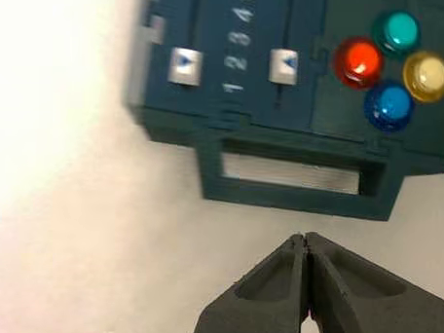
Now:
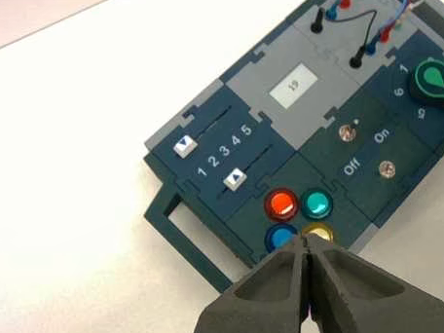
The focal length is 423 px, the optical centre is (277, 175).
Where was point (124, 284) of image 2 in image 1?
out of view
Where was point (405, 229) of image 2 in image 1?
hidden
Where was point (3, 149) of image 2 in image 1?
out of view
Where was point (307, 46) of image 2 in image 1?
out of view
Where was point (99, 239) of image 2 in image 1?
out of view
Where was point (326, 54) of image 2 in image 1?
out of view
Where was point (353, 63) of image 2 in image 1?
out of view
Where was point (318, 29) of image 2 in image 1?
out of view
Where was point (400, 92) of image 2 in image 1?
out of view
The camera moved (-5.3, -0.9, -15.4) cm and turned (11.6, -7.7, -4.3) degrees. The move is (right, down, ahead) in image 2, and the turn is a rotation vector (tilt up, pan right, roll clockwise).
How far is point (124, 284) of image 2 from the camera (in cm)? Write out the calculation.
In image 1: out of view, so can't triangulate
Depth ≈ 45.2 cm
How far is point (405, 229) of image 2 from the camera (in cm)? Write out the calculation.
In image 1: hidden, so can't triangulate
Depth ≈ 49.2 cm
